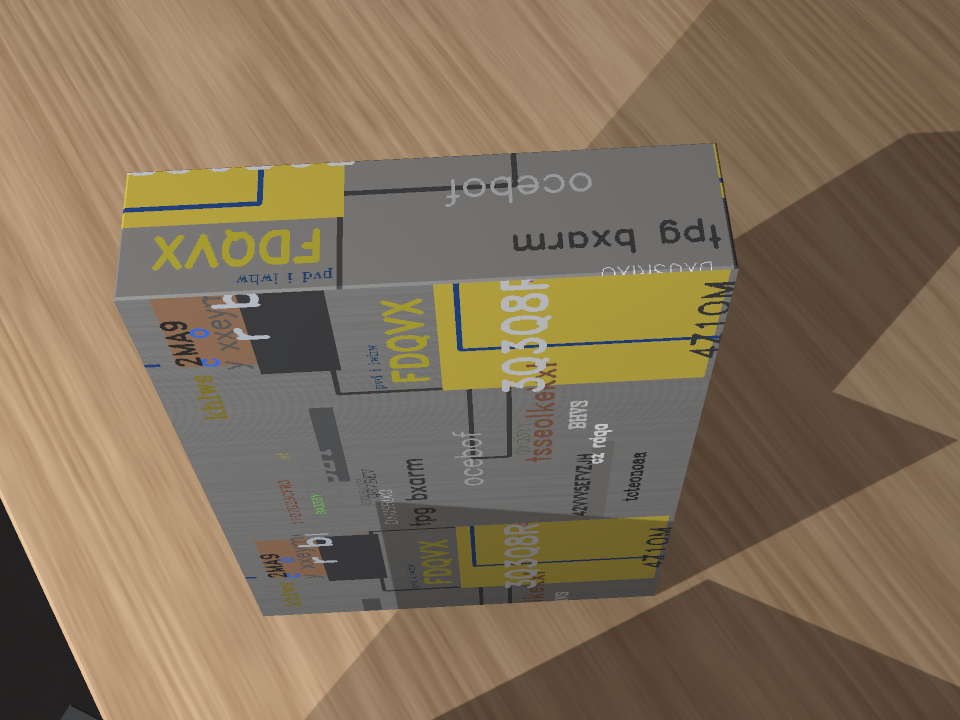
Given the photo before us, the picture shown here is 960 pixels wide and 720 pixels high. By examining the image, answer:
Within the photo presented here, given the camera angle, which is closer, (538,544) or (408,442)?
(408,442)

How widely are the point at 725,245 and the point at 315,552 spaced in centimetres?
26.5

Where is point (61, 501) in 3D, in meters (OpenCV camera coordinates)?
(-0.221, 0.075, 0.705)

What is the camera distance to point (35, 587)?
1574mm

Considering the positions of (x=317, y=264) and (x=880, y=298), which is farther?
(x=880, y=298)

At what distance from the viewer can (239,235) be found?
429 millimetres

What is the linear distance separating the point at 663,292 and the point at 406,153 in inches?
16.40

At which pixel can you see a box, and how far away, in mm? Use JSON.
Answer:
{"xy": [435, 365], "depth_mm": 462}

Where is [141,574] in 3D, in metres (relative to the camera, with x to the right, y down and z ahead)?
(-0.173, 0.110, 0.683)

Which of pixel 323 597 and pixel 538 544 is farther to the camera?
pixel 323 597

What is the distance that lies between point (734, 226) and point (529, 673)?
0.295 meters

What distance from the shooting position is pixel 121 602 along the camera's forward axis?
675 mm

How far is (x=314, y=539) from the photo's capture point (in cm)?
58.8

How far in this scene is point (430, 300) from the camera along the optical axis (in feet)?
1.399

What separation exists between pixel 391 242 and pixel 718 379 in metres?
0.350

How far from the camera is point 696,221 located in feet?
1.403

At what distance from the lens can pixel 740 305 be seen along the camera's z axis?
75.7 centimetres

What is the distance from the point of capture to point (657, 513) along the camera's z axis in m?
0.581
